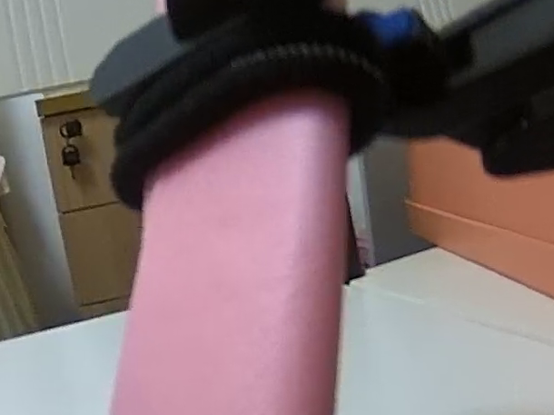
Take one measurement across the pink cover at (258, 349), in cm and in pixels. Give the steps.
Actual span ~ 3.0 cm
Opposite edges: (125, 334), (336, 359)
Span in the image = sqrt((336 - 125)**2 + (359 - 334)**2) = 212 px
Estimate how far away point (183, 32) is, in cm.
10.7
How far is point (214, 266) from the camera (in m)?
0.094
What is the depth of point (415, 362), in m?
0.317
